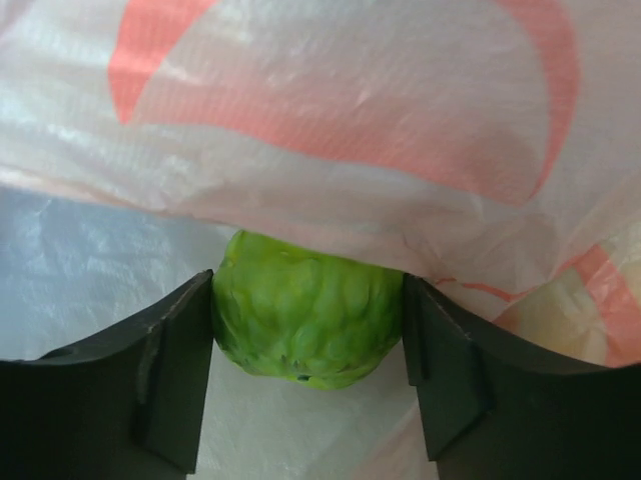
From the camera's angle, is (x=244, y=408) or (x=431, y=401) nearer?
(x=431, y=401)

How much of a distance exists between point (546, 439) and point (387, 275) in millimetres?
82

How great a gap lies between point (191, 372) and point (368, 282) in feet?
0.201

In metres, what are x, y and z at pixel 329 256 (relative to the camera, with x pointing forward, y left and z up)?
(0.130, -0.002, -0.006)

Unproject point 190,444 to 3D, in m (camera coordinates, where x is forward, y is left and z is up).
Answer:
(0.112, 0.038, -0.059)

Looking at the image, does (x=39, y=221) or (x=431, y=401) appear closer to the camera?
(x=431, y=401)

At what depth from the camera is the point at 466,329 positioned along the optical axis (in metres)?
0.092

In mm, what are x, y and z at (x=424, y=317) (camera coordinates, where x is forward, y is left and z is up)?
(117, -31, -23)

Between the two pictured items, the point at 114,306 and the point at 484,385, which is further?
the point at 114,306

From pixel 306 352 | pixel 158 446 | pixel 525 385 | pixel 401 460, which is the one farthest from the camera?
pixel 401 460

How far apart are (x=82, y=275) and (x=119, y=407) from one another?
180mm

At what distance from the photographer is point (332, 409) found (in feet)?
0.624

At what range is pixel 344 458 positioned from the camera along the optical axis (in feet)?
0.625

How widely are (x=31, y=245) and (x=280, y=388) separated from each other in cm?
17.3

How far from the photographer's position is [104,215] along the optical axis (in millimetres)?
217

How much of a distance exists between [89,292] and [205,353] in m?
0.133

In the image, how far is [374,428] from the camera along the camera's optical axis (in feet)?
0.609

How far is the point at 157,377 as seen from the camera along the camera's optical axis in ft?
0.296

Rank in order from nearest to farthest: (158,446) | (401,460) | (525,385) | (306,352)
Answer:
1. (525,385)
2. (158,446)
3. (306,352)
4. (401,460)

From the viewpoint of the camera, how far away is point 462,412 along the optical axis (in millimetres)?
88

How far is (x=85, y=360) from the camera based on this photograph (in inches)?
2.61

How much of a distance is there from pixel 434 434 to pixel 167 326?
77 millimetres

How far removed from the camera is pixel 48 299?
0.231 metres
